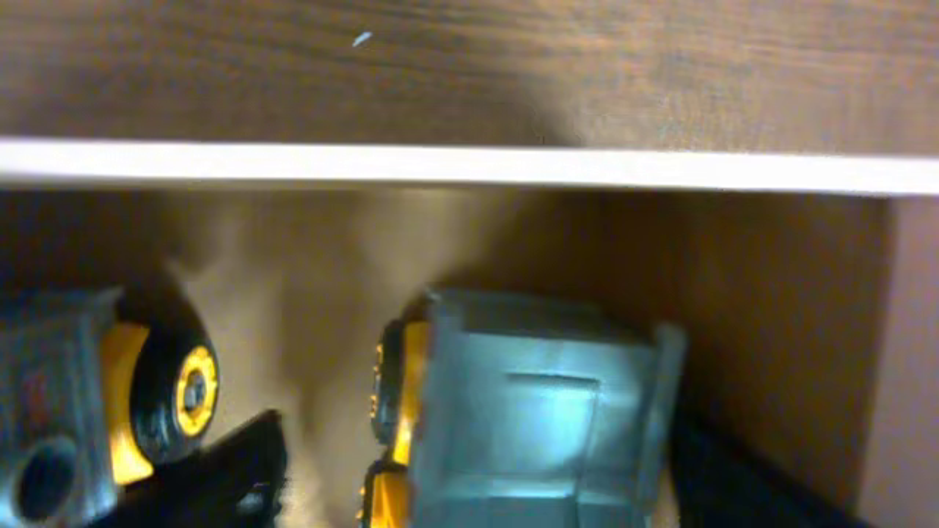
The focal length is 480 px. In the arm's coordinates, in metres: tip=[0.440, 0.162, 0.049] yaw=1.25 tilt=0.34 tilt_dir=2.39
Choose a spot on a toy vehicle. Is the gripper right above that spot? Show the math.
Toy vehicle: pixel (523, 398)
Spot straight below the gripper: (464, 436)
Gap right in the picture ≈ 0.008 m
Gap up in the picture ≈ 0.014 m
Picture right, in the arm's axes = (cos(yaw), sin(yaw)) = (cos(1.25), sin(1.25)) = (0.315, 0.949)
Picture up, in the arm's axes = (-sin(yaw), cos(yaw)) = (-0.949, 0.315)
Move = gap right * picture right + gap up * picture up = 0.008 * (0.315, 0.949) + 0.014 * (-0.949, 0.315) = (-0.011, 0.012) m
Target = tip + move = (0.440, 0.162) + (-0.011, 0.012) = (0.429, 0.174) m
Length of the move = sqrt((-0.011)^2 + 0.012^2) = 0.016 m
Lined up (within 0.02 m)? 0.016 < 0.02, so yes
